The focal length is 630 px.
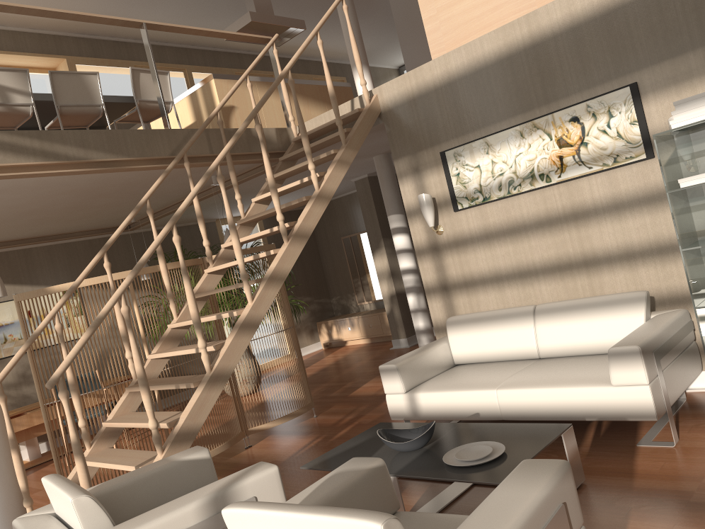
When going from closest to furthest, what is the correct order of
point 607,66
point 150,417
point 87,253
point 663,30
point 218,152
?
point 150,417 < point 663,30 < point 607,66 < point 218,152 < point 87,253

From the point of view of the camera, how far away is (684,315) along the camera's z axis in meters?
3.69

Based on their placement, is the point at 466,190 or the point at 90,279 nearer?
the point at 90,279

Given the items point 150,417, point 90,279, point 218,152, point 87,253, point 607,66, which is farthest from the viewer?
point 87,253

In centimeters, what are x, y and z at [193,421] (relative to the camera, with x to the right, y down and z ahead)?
(-91, 90, 358)

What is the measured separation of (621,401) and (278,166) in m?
3.54

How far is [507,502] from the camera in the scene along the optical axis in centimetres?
173

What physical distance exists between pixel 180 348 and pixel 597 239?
2.97 meters

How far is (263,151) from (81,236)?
4.45 meters

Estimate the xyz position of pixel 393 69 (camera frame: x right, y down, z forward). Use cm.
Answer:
(87, -415, 1335)

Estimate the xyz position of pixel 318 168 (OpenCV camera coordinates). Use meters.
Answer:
(-0.37, -1.07, 7.00)

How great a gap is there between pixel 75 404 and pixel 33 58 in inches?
223

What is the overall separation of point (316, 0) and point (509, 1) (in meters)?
5.13

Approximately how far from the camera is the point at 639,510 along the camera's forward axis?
8.82 ft

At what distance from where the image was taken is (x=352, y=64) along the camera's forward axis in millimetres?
7071

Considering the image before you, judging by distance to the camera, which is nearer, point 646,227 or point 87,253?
point 646,227

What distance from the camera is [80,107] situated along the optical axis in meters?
5.50

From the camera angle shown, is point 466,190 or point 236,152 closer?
point 466,190

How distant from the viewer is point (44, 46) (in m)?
8.00

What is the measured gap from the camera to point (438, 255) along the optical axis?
5.19m

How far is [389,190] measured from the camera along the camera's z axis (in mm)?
7034

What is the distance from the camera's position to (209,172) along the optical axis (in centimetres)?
397

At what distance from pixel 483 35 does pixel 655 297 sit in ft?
7.24
